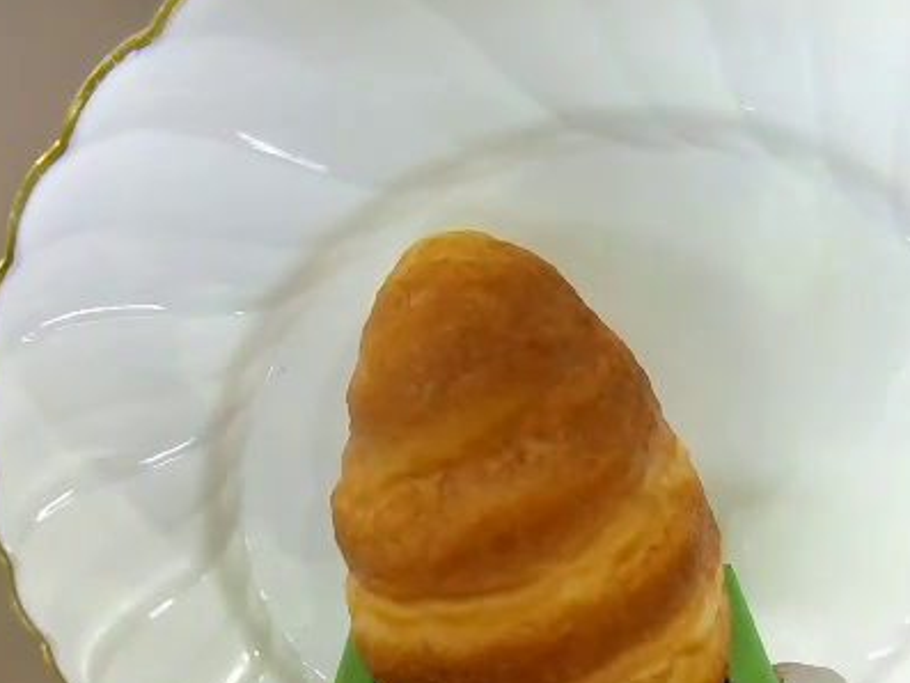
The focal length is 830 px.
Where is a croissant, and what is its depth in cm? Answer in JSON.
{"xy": [532, 567], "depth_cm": 10.2}
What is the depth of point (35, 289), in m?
0.11
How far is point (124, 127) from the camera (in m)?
0.10
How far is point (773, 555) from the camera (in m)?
0.14
